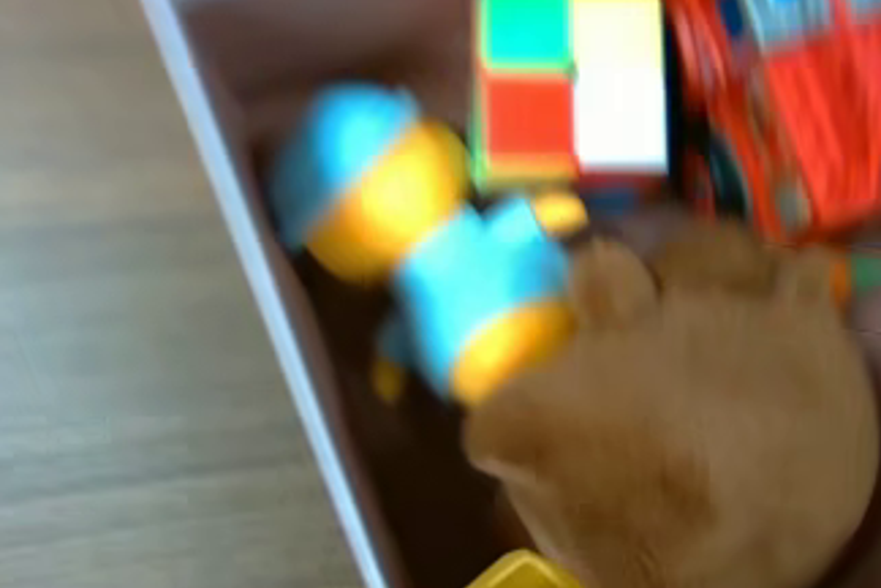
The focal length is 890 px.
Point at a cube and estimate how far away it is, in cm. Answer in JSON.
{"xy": [569, 121], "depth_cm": 23.7}
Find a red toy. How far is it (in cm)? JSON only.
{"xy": [811, 83], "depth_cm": 24.4}
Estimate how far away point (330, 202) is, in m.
0.240
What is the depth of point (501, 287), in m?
0.233
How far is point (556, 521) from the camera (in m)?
0.210
